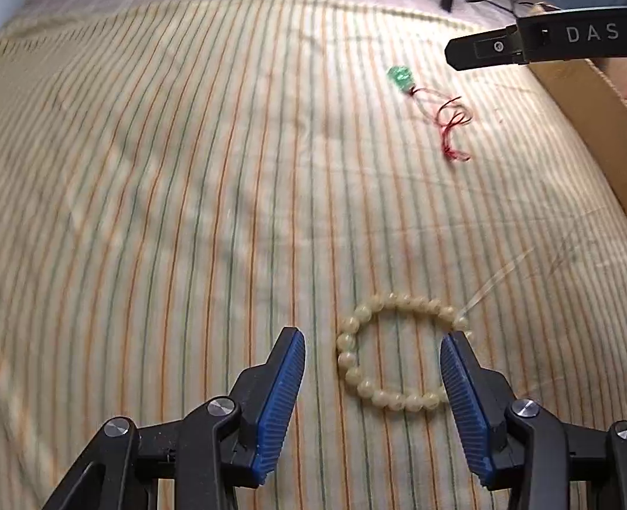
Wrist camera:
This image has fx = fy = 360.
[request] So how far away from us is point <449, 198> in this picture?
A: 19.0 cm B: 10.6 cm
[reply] A
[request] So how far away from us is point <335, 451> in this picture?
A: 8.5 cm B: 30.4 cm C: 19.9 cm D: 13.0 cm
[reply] D
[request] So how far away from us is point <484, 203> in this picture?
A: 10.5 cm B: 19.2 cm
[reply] B
